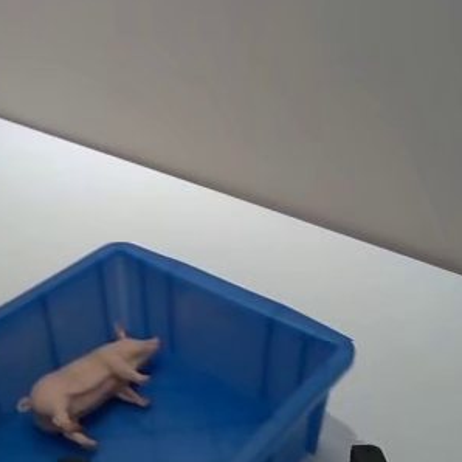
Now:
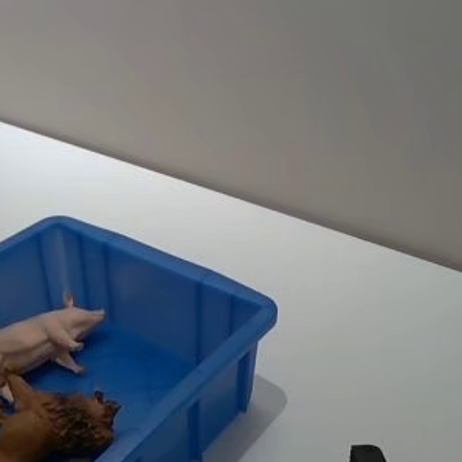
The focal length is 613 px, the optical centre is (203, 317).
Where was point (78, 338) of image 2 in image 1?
[139, 370]
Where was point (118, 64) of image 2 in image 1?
[176, 82]
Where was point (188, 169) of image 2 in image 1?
[246, 189]
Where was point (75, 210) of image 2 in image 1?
[131, 231]
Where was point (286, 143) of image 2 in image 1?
[351, 163]
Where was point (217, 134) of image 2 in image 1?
[278, 153]
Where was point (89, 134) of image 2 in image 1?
[144, 152]
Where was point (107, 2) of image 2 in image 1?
[167, 19]
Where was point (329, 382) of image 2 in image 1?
[404, 422]
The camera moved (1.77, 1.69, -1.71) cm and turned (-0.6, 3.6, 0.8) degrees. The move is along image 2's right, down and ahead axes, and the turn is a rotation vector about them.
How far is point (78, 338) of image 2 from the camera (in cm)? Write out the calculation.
Same point in image 1: (139, 370)
Lens distortion: small
Corrected for the turn = (139, 370) rotated by (0.6, -3.6, -0.8) degrees = (101, 365)
Disparity in y = 365 − 338 = 27 px
Pixels from centre = 365 − 317 = 48 px
Depth = (focal length × move down − pixels from centre × move ahead) ÷ disparity = (613 × 1.69 − 48 × (-1.71)) ÷ 27 = (1035.97 − (-82.08)) ÷ 27 = 1118.05 ÷ 27 = 41.4 cm
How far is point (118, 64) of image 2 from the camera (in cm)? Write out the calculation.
Same point in image 1: (176, 82)
Lens distortion: small
Corrected for the turn = (176, 82) rotated by (0.6, -3.6, -0.8) degrees = (134, 74)
Disparity in x = 134 − 118 = 16 px
Pixels from centre = 134 − 203 = -69 px
Depth = (focal length × move right − pixels from centre × move ahead) ÷ disparity = (613 × 1.77 − (-69) × (-1.71)) ÷ 16 = (1085.01 − 117.99) ÷ 16 = 967.02 ÷ 16 = 60.4 cm
